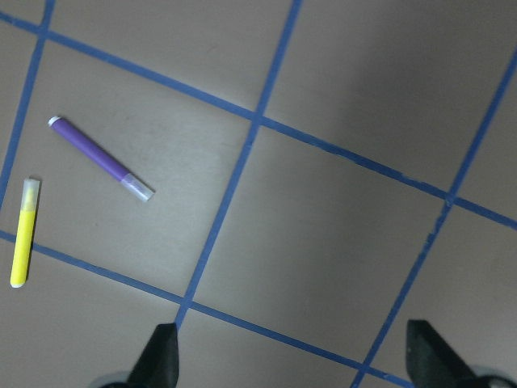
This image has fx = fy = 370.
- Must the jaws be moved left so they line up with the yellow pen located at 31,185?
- Yep.
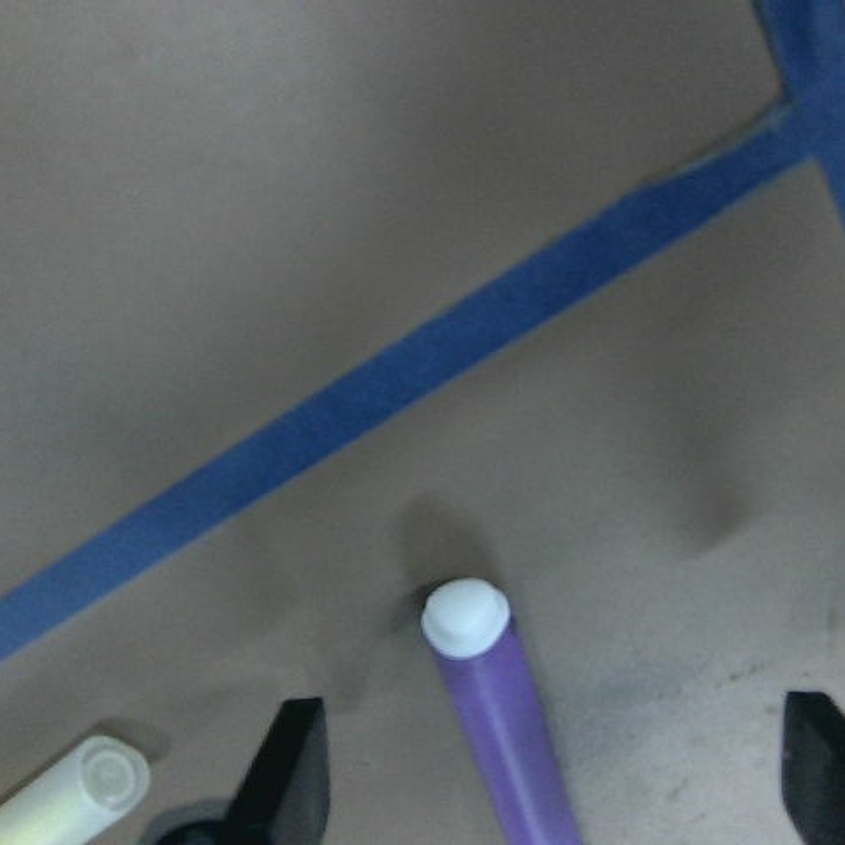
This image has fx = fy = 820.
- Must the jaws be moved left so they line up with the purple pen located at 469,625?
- Yep.
